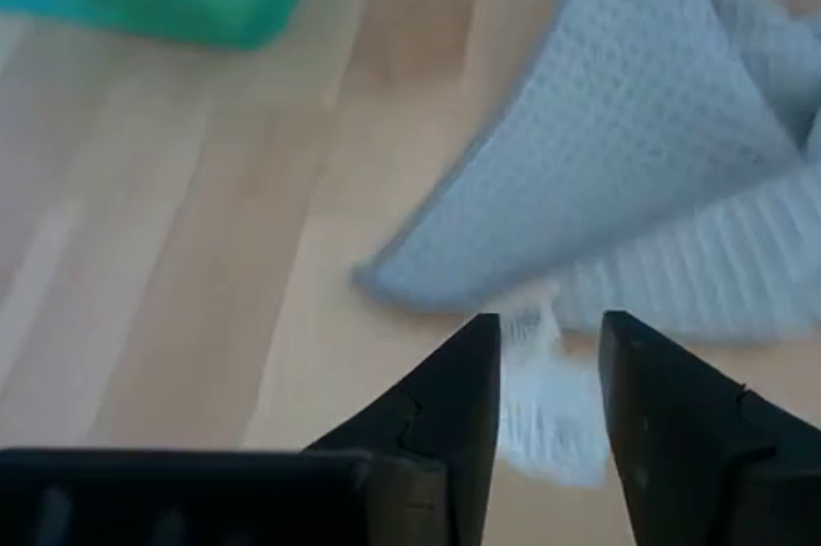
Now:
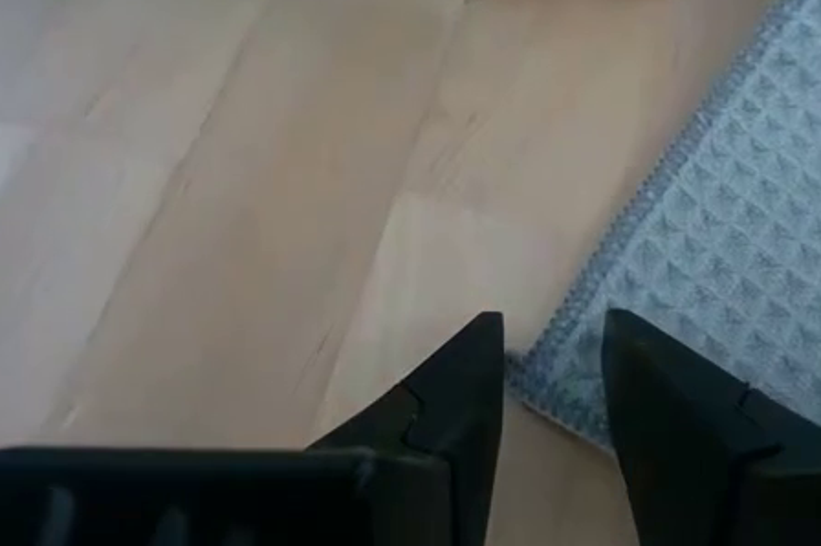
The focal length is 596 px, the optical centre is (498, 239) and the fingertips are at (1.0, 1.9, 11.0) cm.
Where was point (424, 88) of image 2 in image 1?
[316, 154]
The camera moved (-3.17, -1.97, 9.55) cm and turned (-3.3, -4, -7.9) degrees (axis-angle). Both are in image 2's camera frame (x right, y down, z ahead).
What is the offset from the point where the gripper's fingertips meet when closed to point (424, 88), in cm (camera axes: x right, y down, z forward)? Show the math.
In image 1: (316, 154)
Lens distortion: small
With the camera's turn undone = (316, 154) rotated by (3.3, 4, 7.9) degrees = (374, 99)
Shift in x = 374 - 424 = -50 px
Pixels from centre = 374 - 498 = -124 px
Depth = (focal length · move right - pixels from centre · move ahead) / shift = (596 · (-3.17) - (-124) · 9.55) / (-50) = (-1889.32 - (-1184.2)) / (-50) = -705.12 / (-50) = 14.1 cm
Right of the camera = (x - centre x) · depth / focal length = (424 - 498) · 14.1 / 596 = -1.8 cm
Down from the camera = (y - centre y) · depth / focal length = (88 - 239) · 14.1 / 596 = -3.6 cm
Offset = (right, down, depth) - fingertips = (-1.8, -3.6, 14.1) - (1.0, 1.9, 11.0) = (-2.8, -5.5, 3.1) cm
Between the fingers? no
